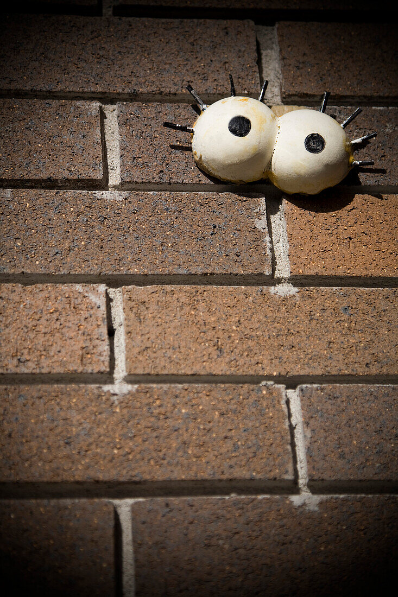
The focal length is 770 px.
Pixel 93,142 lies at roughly 59.3 cm from the camera.
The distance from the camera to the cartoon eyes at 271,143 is 57.4 cm.
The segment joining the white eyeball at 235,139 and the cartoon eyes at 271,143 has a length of 2.9 cm.
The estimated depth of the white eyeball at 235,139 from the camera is 56.4 cm.
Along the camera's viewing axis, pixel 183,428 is 54.4 cm out.
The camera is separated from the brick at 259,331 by 56.7 cm.
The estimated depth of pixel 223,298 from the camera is 57.0 cm.
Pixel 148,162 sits 59.2 cm from the camera.
